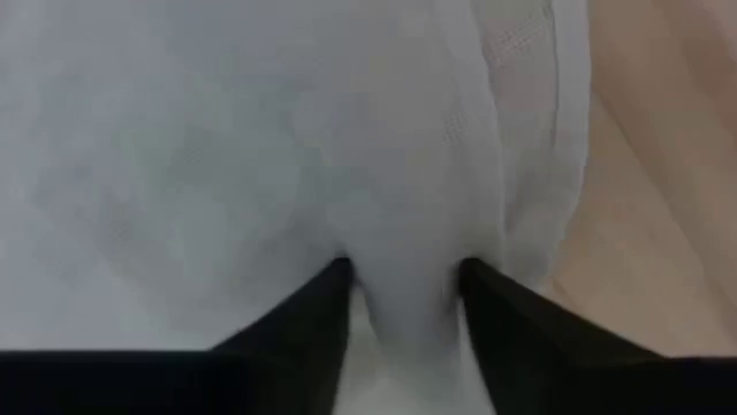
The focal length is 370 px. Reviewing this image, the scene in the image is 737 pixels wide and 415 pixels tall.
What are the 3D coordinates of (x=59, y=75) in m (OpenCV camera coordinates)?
(-0.081, -0.035, 0.096)

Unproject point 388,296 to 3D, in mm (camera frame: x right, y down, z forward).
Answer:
(6, 26, 112)

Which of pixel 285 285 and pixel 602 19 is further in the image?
pixel 285 285

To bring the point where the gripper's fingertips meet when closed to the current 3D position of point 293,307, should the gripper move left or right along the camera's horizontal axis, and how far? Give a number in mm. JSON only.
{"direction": "left", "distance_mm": 26}

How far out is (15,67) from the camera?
0.310 feet

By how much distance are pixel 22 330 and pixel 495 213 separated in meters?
0.150

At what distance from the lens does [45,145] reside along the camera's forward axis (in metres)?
0.101

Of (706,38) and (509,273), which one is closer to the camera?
(706,38)

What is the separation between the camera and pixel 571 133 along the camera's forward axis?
3.79 inches

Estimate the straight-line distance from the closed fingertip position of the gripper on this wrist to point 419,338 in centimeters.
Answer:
2.4

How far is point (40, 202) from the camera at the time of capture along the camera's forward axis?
0.343 ft

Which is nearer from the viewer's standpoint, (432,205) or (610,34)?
(610,34)

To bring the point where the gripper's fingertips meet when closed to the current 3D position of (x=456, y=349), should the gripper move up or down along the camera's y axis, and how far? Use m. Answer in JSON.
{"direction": "down", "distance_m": 0.026}

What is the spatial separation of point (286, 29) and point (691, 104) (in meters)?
0.097

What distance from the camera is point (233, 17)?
0.297 feet

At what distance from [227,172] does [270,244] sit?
0.024 metres

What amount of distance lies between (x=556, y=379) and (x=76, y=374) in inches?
2.54

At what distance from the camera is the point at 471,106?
0.319 ft

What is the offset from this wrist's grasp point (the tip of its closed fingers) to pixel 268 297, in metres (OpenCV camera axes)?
(-0.042, 0.009, 0.006)

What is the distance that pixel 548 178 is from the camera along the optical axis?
101 millimetres

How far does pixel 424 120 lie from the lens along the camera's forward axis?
0.099 m

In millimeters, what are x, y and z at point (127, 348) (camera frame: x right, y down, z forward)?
(-79, 45, 120)

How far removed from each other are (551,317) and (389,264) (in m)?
0.048

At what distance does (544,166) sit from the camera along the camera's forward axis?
3.95 inches

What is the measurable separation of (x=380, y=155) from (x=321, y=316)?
4.8cm
